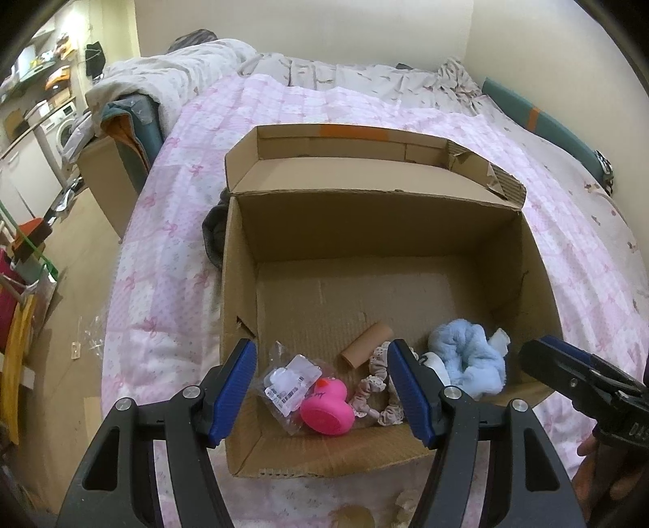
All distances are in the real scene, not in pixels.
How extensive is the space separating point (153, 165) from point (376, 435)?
1.545ft

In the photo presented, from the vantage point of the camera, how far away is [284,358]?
0.21m

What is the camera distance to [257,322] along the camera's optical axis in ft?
0.74

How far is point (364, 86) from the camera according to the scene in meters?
0.71

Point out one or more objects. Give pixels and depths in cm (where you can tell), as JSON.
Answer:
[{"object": "plastic packet", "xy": [290, 382], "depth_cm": 19.4}, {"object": "open cardboard box", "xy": [239, 284], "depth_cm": 17.1}, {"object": "beige lace scrunchie", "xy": [375, 387]}, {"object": "fluffy blue cloth", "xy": [470, 358], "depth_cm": 18.6}, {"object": "cardboard tube", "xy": [367, 345], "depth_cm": 21.4}, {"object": "pink rubber duck", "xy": [326, 412], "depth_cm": 16.5}]

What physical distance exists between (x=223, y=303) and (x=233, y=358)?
0.137ft

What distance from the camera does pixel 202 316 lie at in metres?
0.24

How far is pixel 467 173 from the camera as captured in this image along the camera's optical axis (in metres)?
0.28

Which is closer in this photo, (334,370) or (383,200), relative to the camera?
(383,200)

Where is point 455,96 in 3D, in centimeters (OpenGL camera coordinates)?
(71.2, 95.8, -92.9)

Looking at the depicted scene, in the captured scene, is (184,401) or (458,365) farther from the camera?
(458,365)

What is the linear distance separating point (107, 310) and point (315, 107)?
26.36 inches

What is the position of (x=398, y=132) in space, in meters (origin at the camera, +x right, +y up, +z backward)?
(0.109, 0.204, -0.301)

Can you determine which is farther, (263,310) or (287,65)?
(287,65)

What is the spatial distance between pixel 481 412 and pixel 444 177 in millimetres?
250

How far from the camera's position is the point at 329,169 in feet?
0.73

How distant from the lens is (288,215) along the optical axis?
18.6cm

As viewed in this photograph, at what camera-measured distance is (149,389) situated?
0.612 feet
